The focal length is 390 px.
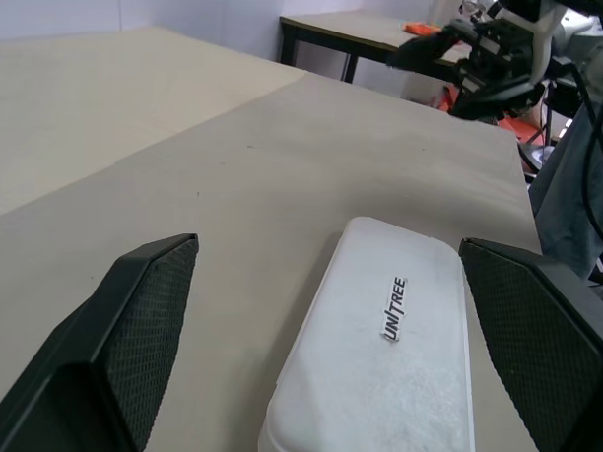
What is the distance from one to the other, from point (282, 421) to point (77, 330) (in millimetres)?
110

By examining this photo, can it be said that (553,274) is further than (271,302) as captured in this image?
No

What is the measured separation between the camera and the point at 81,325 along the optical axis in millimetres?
61

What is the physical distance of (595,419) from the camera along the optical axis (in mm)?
59

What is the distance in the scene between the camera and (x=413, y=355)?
0.628 ft

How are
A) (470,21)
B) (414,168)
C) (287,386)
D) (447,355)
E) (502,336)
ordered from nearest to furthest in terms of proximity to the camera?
(502,336), (287,386), (447,355), (470,21), (414,168)

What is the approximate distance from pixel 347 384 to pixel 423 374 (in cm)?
4.2

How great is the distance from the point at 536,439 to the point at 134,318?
7.6cm

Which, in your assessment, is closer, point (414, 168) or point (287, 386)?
point (287, 386)

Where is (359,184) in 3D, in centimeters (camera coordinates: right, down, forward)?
(6.0, -4.4, 40.8)

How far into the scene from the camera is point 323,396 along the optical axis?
160 mm

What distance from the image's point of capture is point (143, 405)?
6.9 centimetres

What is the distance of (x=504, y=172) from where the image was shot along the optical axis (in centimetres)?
52.6

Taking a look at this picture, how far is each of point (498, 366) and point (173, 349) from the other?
0.07 meters

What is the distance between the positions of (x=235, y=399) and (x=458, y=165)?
0.43 m

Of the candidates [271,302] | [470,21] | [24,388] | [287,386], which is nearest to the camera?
[24,388]

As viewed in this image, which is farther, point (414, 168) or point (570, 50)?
point (414, 168)

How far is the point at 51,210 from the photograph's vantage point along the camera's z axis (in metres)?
0.29

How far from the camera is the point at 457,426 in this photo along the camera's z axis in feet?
0.54

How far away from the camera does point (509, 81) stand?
313 millimetres

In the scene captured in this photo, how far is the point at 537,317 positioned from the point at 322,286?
0.508 ft

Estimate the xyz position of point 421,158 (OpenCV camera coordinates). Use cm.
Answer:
(15.4, -8.8, 50.2)

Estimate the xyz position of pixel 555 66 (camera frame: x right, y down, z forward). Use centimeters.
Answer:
(21.7, -13.7, 32.7)
